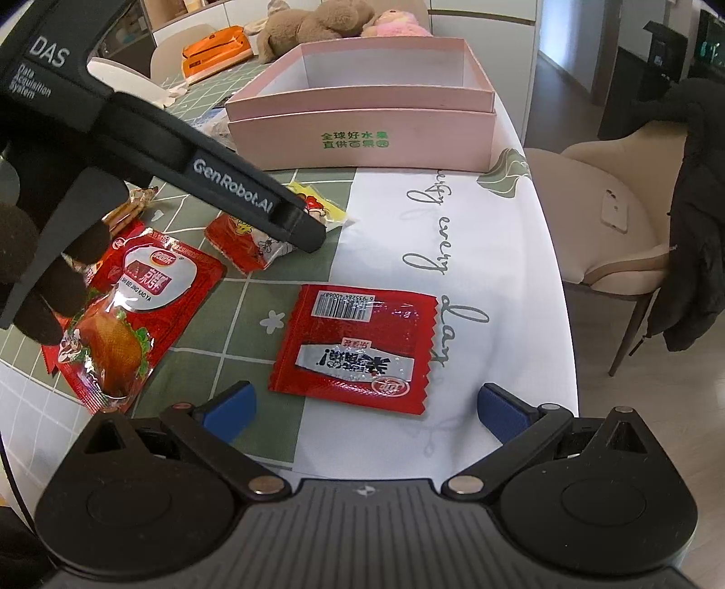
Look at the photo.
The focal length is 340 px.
Is the larger red snack bag at column 358, row 346 narrow enough for the fingers, given they open to 100mm? True or false?
Answer: true
The larger red snack bag at column 358, row 346 remains still. In the picture, must the pink box at column 374, row 101 travel down or up to get to it?
Answer: down
In camera-relative terms, what left/right, up/down and forward/back movement carries the pink box at column 374, row 101 to the position of the plush toy at column 335, row 19?
Answer: left 57mm, up 346mm, forward 218mm
